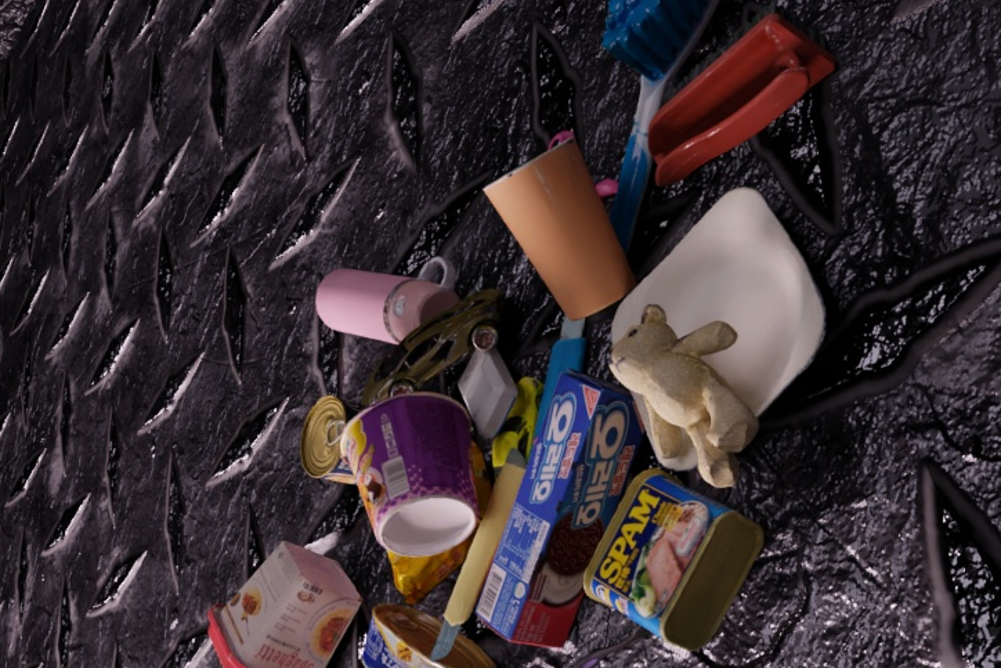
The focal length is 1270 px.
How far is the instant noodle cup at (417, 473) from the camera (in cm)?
102.9
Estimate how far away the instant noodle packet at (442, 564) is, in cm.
111.6
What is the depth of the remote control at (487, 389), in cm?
108.6
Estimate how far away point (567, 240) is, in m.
0.925
